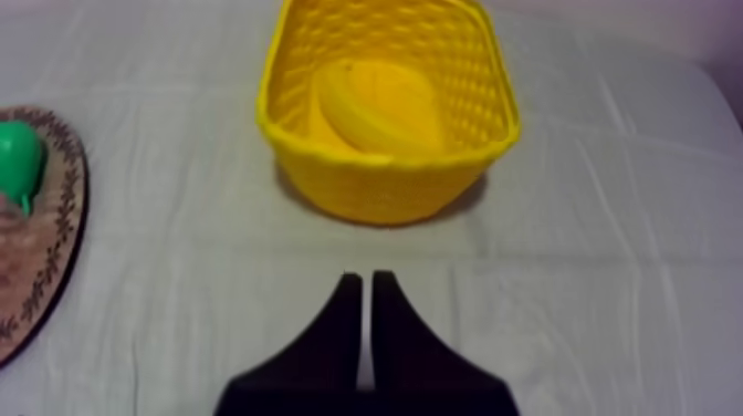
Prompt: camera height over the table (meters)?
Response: 0.310

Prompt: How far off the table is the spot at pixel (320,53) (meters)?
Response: 0.027

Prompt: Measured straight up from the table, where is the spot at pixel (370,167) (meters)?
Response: 0.104

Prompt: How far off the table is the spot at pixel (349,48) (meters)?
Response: 0.024

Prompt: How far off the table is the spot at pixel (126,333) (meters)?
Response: 0.000

